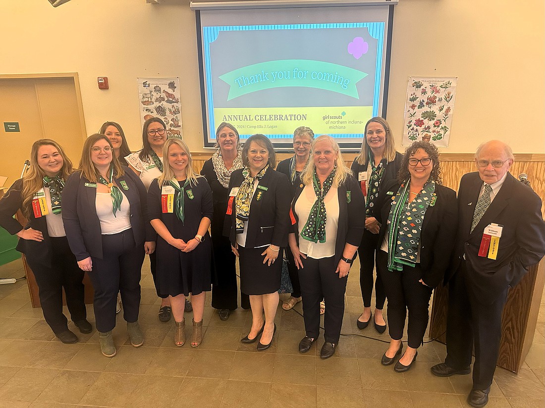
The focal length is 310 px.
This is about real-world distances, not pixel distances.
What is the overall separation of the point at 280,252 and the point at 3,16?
4.90 metres

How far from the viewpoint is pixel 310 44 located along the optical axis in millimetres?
3893

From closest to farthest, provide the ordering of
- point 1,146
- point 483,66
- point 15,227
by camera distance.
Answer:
point 15,227 < point 483,66 < point 1,146

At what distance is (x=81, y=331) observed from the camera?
2.54 meters

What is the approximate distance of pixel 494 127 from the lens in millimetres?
3980

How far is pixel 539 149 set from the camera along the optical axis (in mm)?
4008

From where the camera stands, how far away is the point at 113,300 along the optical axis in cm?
223

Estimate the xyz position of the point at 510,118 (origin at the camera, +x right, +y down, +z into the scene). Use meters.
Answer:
(3.04, -1.10, 3.95)

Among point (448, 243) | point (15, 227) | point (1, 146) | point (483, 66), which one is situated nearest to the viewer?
point (448, 243)

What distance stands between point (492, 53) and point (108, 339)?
200 inches

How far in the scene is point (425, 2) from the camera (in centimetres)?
368

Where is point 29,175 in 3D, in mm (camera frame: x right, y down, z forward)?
(-1684, -201, 2146)

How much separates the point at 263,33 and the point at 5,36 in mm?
3424

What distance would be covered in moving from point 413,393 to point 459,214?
3.78 ft

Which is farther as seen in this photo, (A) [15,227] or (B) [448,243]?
(A) [15,227]

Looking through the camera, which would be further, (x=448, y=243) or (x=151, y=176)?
(x=151, y=176)

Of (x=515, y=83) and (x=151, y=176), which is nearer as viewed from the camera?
(x=151, y=176)

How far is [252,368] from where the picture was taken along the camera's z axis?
2158 mm

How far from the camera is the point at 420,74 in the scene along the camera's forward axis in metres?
3.91

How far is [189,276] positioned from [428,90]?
3660 millimetres

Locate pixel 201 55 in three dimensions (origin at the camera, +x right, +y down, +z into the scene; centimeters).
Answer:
(-91, -191, 397)

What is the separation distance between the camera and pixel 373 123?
7.48 feet

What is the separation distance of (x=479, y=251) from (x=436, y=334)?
1.06 m
